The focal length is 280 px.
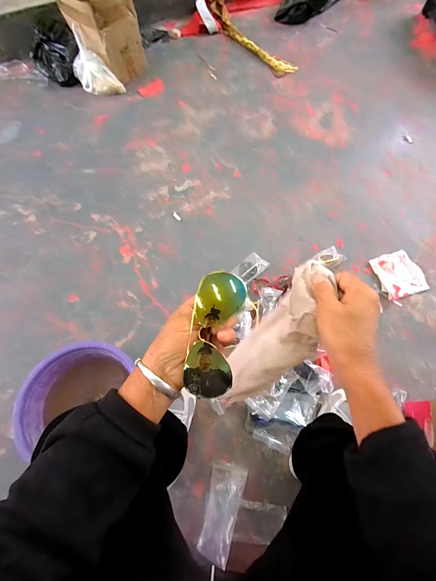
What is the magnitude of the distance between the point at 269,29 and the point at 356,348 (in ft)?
6.322

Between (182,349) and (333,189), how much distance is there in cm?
96.5

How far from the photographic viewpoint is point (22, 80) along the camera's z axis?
1447mm

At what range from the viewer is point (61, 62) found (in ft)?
4.310

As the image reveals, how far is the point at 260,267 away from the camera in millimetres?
882

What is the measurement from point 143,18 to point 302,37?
859 millimetres

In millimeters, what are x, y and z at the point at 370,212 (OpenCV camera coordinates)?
(530, -271, 956)

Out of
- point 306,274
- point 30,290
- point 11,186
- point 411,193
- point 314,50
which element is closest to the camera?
point 306,274

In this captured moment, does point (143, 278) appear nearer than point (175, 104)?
Yes

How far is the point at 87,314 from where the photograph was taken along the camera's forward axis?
0.825m

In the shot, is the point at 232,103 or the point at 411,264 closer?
the point at 411,264

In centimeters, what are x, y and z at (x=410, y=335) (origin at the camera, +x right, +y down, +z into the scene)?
(55.9, 13.2, 80.1)

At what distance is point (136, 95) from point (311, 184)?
0.920 metres

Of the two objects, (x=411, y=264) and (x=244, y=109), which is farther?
(x=244, y=109)

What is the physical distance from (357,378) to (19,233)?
1125 mm

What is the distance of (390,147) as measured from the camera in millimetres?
1083

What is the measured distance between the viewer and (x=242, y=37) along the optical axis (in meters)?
1.414

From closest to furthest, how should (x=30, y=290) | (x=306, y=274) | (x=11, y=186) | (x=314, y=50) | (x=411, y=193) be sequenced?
(x=306, y=274), (x=30, y=290), (x=411, y=193), (x=11, y=186), (x=314, y=50)

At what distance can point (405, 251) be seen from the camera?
90.6 cm

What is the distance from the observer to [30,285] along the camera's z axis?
34.26 inches

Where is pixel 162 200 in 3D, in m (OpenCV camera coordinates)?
(-0.203, -0.330, 1.014)

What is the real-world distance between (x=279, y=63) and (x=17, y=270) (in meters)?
1.475

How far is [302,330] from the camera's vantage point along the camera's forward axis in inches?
12.04
